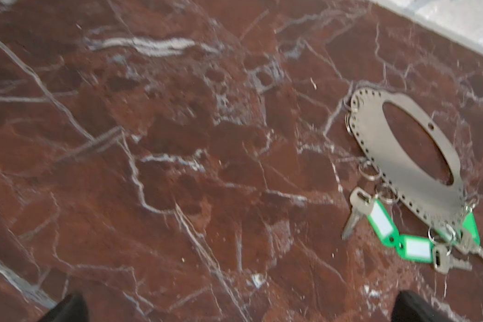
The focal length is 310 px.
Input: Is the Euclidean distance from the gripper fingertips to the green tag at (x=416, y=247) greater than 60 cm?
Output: no
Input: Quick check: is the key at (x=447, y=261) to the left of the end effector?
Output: no
